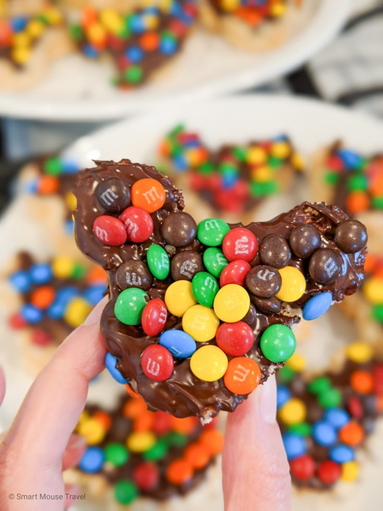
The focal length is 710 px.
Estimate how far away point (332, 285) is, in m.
0.26
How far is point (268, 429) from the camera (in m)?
0.27
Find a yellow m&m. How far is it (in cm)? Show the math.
Position in the image: (200, 323)
Opposite edges: (187, 309), (213, 338)
Apparent span = √((213 − 187)² + (338 − 309)²) = 39 px
Physical span ≈ 1.4 cm
Distance from the camera = focal length × physical span ÷ apparent span = 710 × 1.4 ÷ 39 = 25.5 cm
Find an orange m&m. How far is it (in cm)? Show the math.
Position in the image: (242, 375)
Opposite edges: (232, 391), (251, 359)
Apparent span = √((251 − 232)² + (391 − 359)²) = 37 px
Physical span ≈ 1.3 cm
Distance from the camera = focal length × physical span ÷ apparent span = 710 × 1.3 ÷ 37 = 24.9 cm
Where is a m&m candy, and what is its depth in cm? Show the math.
Position in the image: (154, 317)
Opposite edges: (150, 336), (158, 298)
Apparent span = √((158 − 150)² + (336 − 298)²) = 39 px
Physical span ≈ 1.4 cm
Distance from the camera = focal length × physical span ÷ apparent span = 710 × 1.4 ÷ 39 = 25.5 cm
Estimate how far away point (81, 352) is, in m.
0.28
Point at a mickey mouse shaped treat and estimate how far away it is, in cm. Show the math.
Position in the image: (206, 287)
Opposite edges: (81, 249), (351, 293)
Apparent span = √((351 − 81)² + (293 − 249)²) = 274 px
Physical span ≈ 10.0 cm
Distance from the camera = focal length × physical span ÷ apparent span = 710 × 10.0 ÷ 274 = 25.9 cm
